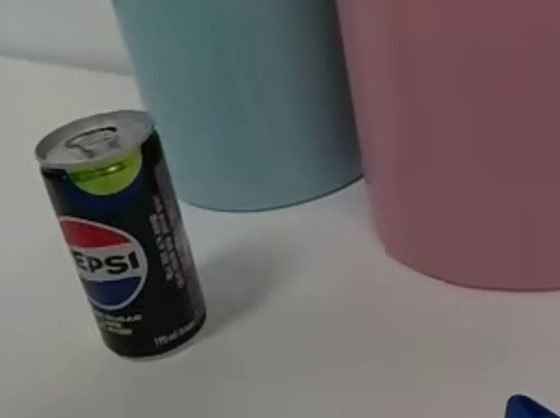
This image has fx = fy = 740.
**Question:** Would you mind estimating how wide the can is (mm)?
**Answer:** approx. 48 millimetres

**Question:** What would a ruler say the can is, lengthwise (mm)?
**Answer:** approx. 109 millimetres

